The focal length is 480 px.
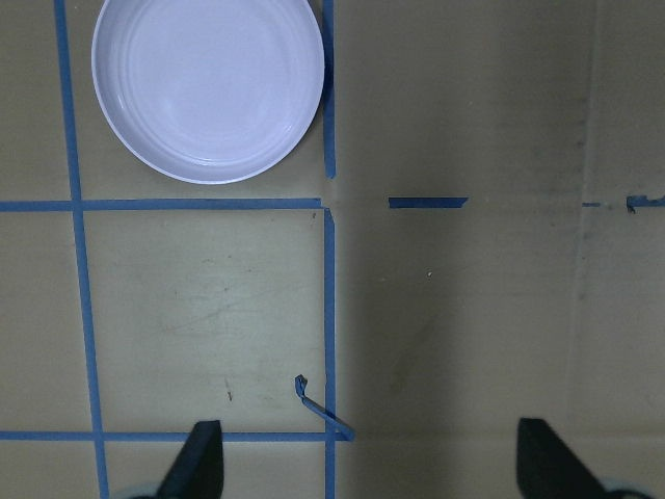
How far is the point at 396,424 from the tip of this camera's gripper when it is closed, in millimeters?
361

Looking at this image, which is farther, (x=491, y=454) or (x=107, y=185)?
(x=491, y=454)

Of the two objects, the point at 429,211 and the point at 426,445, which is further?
the point at 426,445

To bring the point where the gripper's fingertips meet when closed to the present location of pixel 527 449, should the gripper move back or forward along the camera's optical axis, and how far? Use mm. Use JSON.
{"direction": "back", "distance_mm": 22}

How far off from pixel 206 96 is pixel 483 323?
34.1 centimetres

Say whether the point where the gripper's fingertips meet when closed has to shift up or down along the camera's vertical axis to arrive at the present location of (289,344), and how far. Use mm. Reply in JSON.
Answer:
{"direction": "down", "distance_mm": 38}

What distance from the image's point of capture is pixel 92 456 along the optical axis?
505mm

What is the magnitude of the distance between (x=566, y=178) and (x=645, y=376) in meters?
0.221

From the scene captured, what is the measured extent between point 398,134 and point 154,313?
0.294 metres

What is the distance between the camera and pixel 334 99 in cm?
43.9

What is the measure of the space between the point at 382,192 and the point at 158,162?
207mm

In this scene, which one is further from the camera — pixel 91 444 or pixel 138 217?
pixel 91 444

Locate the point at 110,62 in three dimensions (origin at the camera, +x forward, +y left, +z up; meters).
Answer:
(0.420, 0.198, 0.163)

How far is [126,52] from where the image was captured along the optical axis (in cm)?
42.4

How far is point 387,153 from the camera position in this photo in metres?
0.448

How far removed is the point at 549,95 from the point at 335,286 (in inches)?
10.46

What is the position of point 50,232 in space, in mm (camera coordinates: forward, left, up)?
(463, 277, 16)

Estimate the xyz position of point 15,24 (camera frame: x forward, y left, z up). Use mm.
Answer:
(430, 290, 202)

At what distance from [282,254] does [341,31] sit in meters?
0.210

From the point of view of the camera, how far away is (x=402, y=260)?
1.528 feet

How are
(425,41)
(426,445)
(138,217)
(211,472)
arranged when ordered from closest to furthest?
(211,472) < (425,41) < (138,217) < (426,445)

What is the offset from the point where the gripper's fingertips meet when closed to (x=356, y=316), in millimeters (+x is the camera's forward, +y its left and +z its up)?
(316, -8, -9)

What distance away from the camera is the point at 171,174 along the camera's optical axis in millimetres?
430

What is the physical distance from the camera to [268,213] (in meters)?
0.458

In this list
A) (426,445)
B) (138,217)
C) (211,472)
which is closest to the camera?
(211,472)

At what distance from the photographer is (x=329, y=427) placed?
1.629 feet

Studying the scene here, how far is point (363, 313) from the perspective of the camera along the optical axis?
18.72 inches
